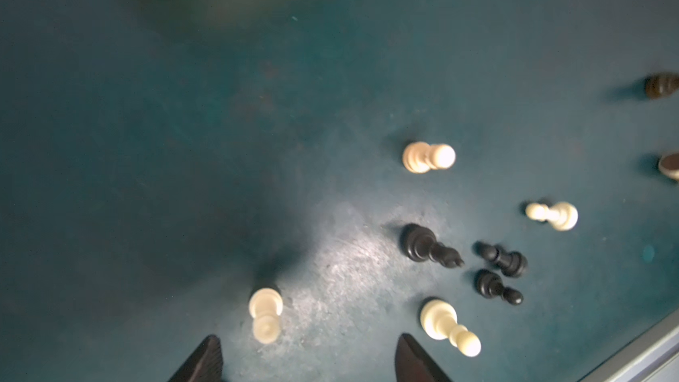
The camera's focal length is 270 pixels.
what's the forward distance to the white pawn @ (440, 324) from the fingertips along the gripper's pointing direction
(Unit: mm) Approximately 44 mm.
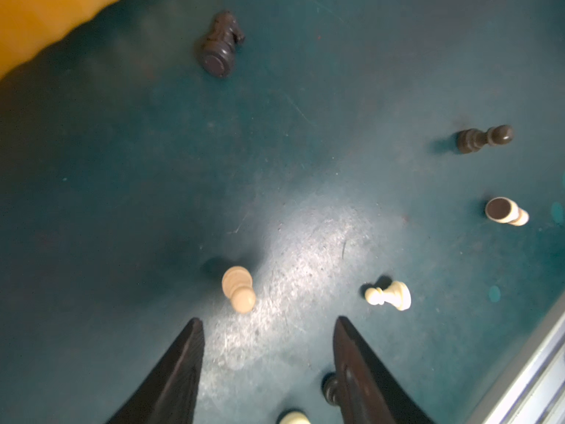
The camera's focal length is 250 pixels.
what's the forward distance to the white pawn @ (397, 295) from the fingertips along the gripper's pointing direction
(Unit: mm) Approximately 45 mm.
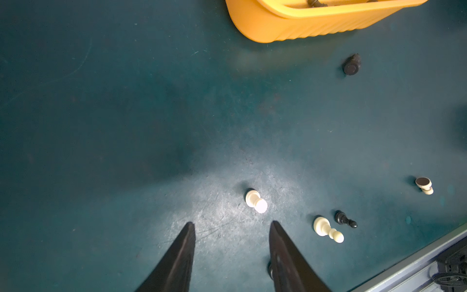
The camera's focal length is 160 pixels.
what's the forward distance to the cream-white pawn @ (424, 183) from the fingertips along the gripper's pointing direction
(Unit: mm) Approximately 135 mm.
